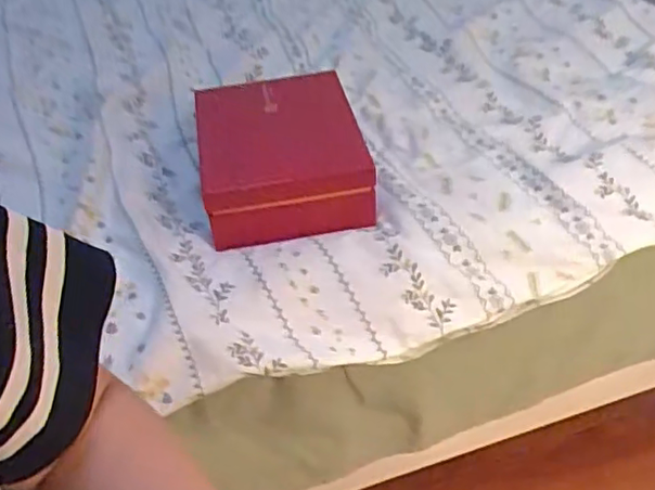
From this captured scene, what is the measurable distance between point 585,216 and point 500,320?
0.12 meters

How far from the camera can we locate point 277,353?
0.53 m

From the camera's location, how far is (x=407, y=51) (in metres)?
0.86

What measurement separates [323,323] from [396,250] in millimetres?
90

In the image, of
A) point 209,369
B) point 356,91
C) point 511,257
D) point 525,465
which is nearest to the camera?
point 209,369

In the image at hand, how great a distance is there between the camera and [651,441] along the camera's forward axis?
967 millimetres

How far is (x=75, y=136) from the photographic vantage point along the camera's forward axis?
0.75m

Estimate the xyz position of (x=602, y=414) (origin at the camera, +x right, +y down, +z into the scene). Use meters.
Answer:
(0.402, 0.248, 0.991)

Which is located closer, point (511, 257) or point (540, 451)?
point (511, 257)

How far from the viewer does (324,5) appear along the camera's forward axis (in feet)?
3.28

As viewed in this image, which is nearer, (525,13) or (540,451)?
(525,13)

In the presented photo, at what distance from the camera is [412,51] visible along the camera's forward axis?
85.6 centimetres

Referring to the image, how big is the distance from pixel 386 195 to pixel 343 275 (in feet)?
0.35

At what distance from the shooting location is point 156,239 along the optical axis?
0.61m

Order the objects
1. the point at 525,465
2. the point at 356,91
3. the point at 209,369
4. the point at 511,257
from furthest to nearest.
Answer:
1. the point at 525,465
2. the point at 356,91
3. the point at 511,257
4. the point at 209,369

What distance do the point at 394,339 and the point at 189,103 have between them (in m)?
0.40

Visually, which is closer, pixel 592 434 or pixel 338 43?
pixel 338 43

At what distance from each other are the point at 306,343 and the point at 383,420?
6.18 inches

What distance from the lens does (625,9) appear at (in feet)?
2.77

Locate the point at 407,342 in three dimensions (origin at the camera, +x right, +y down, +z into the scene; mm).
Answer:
(66, 81, 566)

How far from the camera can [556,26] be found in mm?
853

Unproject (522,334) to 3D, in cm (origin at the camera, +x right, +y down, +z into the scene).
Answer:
(18.2, 8.4, 63.5)

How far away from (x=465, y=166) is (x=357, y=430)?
0.28 m
